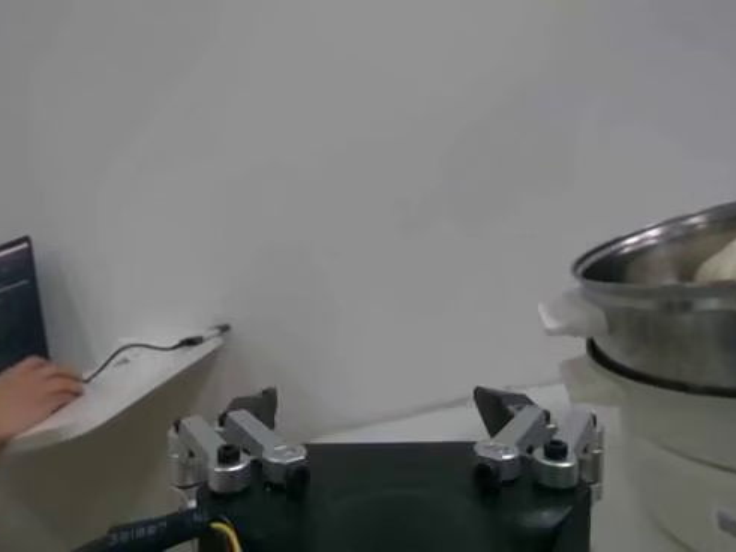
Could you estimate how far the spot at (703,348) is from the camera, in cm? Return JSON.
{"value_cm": 30}
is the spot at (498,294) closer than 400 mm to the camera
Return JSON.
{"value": false}
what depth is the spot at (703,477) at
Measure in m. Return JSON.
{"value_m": 0.33}
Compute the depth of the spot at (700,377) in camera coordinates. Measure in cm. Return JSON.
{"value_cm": 31}
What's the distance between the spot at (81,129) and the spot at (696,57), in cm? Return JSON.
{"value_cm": 93}
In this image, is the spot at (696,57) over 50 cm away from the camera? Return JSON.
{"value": true}
